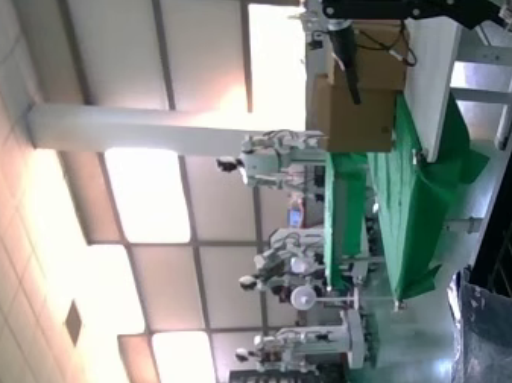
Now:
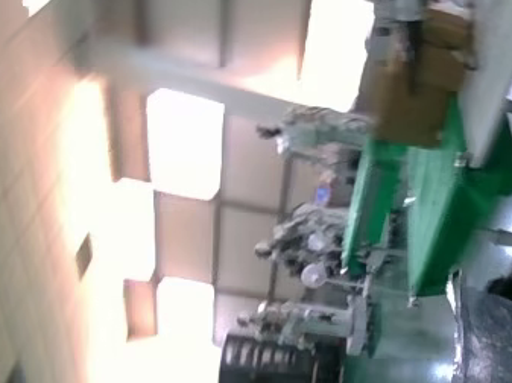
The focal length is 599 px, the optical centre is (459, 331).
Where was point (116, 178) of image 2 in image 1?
[89, 240]
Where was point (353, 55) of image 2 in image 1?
[295, 73]
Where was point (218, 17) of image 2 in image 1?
[159, 63]
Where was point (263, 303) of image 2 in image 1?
[259, 334]
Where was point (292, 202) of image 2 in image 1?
[267, 230]
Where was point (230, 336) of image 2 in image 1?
[232, 373]
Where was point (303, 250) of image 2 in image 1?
[287, 274]
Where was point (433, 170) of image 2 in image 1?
[394, 172]
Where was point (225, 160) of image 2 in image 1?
[194, 201]
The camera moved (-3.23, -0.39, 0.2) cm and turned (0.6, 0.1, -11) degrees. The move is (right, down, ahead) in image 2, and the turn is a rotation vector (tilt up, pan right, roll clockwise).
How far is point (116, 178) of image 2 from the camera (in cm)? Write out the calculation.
In image 1: (89, 240)
Lens distortion: small
With the camera's turn undone = (89, 240) rotated by (-0.6, -0.1, 11) degrees = (112, 177)
Shift in x = 112 − 116 = -4 px, too small to triangulate
Depth ≈ 686.6 cm
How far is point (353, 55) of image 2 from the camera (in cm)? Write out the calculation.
In image 1: (295, 73)
Lens distortion: small
With the camera's turn undone = (295, 73) rotated by (-0.6, -0.1, 11) degrees = (346, 54)
Shift in x = 346 − 353 = -7 px, too small to triangulate
Depth ≈ 625.9 cm
